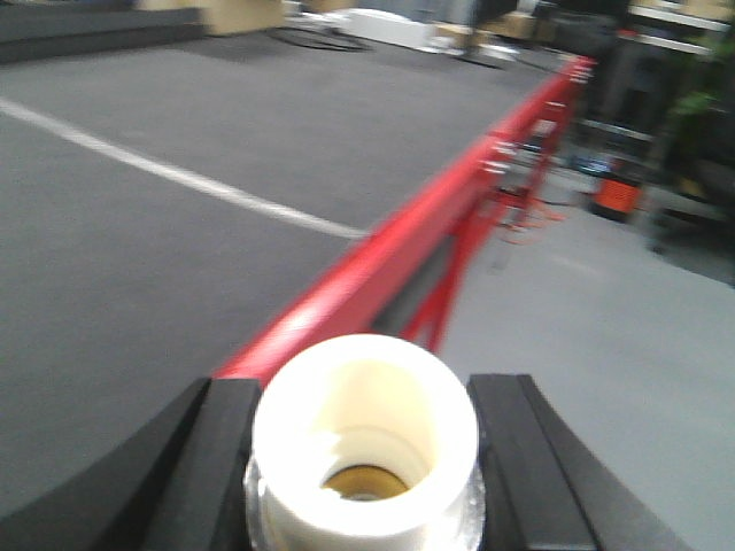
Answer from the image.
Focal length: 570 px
Which one's nearer, the white valve near (x=365, y=392) or the point at (x=538, y=518)?
the point at (x=538, y=518)

Which one's nearer, the point at (x=190, y=370) or the point at (x=279, y=175)?
the point at (x=190, y=370)

Which one's nearer, the point at (x=142, y=171) or the point at (x=233, y=342)?
the point at (x=233, y=342)

